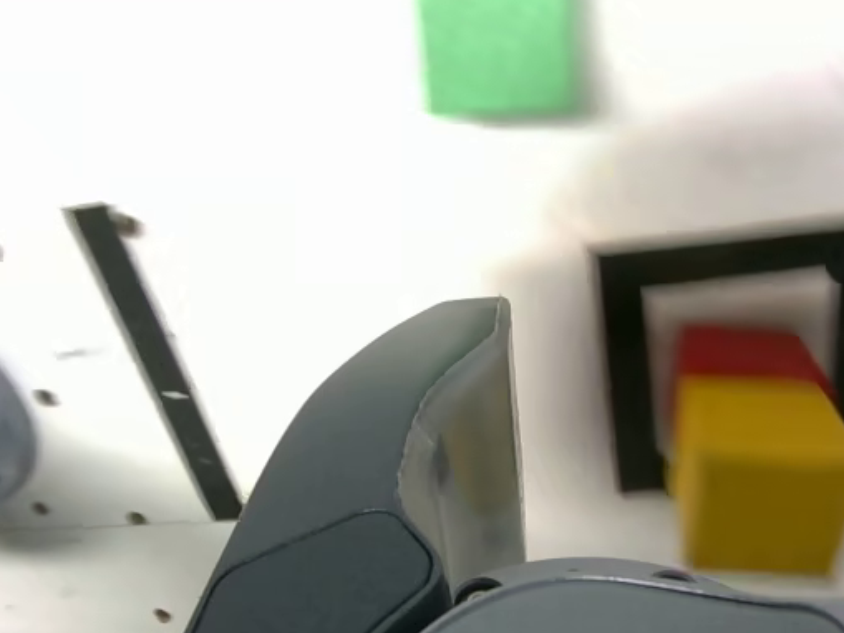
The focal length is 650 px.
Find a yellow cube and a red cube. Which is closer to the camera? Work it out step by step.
Yellow cube: at (761, 474), depth ≈ 16.5 cm
Red cube: at (745, 355), depth ≈ 21.0 cm
Comparison: 16.5 < 21.0
Closer: yellow cube
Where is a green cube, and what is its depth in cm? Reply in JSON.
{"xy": [496, 37], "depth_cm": 16.0}
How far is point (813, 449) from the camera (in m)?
0.17
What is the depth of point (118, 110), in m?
0.22
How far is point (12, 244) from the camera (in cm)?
24.9
